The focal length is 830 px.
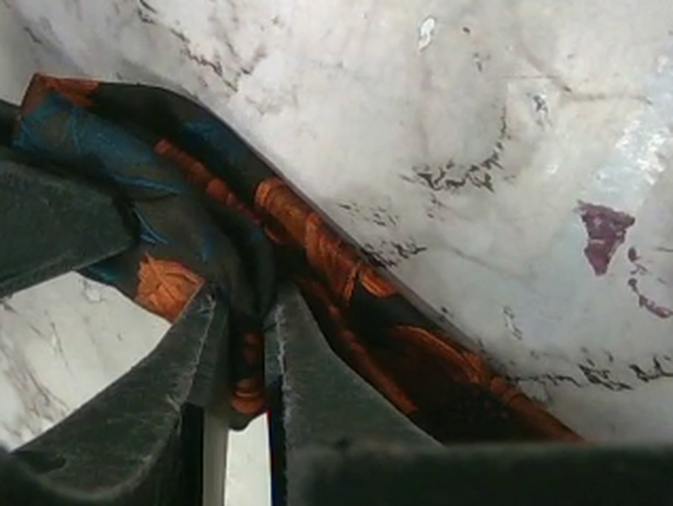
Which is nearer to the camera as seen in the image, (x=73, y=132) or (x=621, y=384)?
(x=621, y=384)

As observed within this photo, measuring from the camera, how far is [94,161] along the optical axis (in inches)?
5.99

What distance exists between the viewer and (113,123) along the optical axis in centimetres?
15.3

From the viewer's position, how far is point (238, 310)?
140mm

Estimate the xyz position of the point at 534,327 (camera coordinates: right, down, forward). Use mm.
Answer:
(28, 10, 121)

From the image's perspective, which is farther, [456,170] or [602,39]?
[456,170]

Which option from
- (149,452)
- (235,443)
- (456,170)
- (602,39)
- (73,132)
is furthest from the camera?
(235,443)

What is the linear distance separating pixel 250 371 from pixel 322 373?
0.140ft

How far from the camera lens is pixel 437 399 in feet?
0.425

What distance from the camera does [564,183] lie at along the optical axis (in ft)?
0.370

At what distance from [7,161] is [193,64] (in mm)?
41

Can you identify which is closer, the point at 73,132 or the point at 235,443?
the point at 73,132

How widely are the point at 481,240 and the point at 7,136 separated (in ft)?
0.312

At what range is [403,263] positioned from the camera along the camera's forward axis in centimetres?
13.6

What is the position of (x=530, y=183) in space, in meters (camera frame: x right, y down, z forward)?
(0.027, -0.010, 0.116)

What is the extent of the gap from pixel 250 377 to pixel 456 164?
0.165ft

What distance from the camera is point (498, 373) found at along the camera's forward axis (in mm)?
126

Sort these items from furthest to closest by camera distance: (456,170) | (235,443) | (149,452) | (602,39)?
(235,443)
(456,170)
(602,39)
(149,452)

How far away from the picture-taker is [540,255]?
11.8 centimetres

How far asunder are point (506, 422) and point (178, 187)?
69 mm

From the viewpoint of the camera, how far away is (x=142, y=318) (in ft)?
0.644

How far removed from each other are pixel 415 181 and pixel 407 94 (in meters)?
0.014

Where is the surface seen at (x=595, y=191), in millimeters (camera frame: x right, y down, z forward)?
(34, -8, 110)
